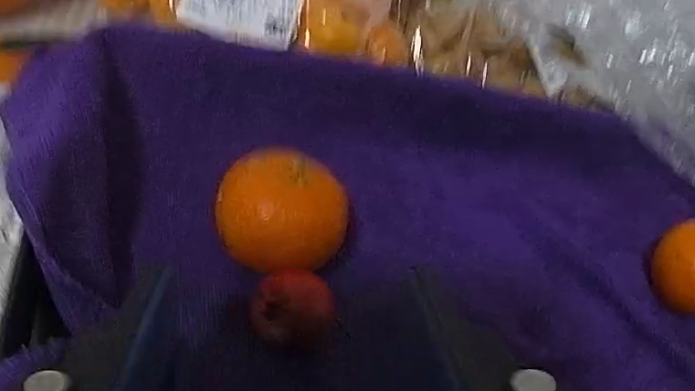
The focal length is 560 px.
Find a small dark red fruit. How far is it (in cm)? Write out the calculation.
Location: (291, 308)
Edges: (249, 311), (334, 306)
Span in the image = √((334 - 249)² + (311 - 306)²) = 85 px
True span ≈ 2.4 cm
Distance = focal length · true span / span in the image = 560 · 2.4 / 85 = 15.8 cm
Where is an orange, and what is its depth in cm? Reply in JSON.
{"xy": [282, 207], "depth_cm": 16.2}
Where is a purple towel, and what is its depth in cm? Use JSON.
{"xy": [481, 175], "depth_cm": 24.5}
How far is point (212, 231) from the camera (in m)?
0.183
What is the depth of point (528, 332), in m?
0.181
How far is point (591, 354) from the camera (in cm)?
17.8
